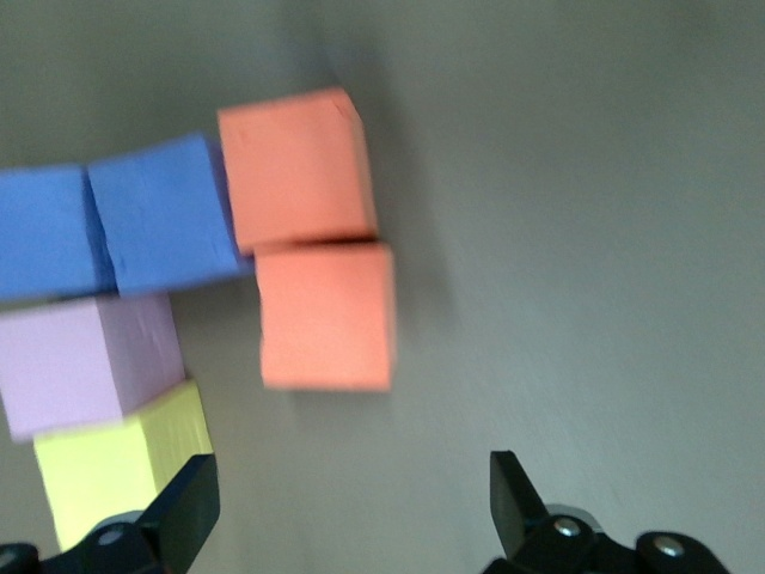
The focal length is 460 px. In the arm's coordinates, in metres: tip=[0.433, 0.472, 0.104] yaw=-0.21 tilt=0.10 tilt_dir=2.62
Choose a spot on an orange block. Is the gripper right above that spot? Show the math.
Orange block: pixel (293, 150)
Where the gripper would land: (382, 376)
Gap right in the image ~ -0.032 m
Gap up in the image ~ 0.117 m
Image right, in the arm's axes = (cos(yaw), sin(yaw)) = (cos(-0.21), sin(-0.21)) = (0.978, -0.208)
Image up, in the arm's axes = (-sin(yaw), cos(yaw)) = (0.208, 0.978)
Move = gap right * image right + gap up * image up = -0.032 * (0.978, -0.208) + 0.117 * (0.208, 0.978) = (-0.007, 0.121) m
Target = tip + move = (0.433, 0.472) + (-0.007, 0.121) = (0.426, 0.593) m
Distance to move = sqrt((-0.007)**2 + 0.121**2) = 0.121 m
Lined up (within 0.02 m)? 0.121 >= 0.02, so no
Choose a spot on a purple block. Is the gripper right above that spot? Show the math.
Purple block: pixel (84, 361)
Where the gripper would land: (382, 376)
Gap right in the image ~ -0.137 m
Gap up in the image ~ 0.022 m
Image right, in the arm's axes = (cos(yaw), sin(yaw)) = (cos(-0.21), sin(-0.21)) = (0.978, -0.208)
Image up, in the arm's axes = (-sin(yaw), cos(yaw)) = (0.208, 0.978)
Move = gap right * image right + gap up * image up = -0.137 * (0.978, -0.208) + 0.022 * (0.208, 0.978) = (-0.129, 0.050) m
Target = tip + move = (0.433, 0.472) + (-0.129, 0.050) = (0.304, 0.522) m
Distance to move = sqrt((-0.129)**2 + 0.050**2) = 0.138 m
Lined up (within 0.02 m)? 0.138 >= 0.02, so no
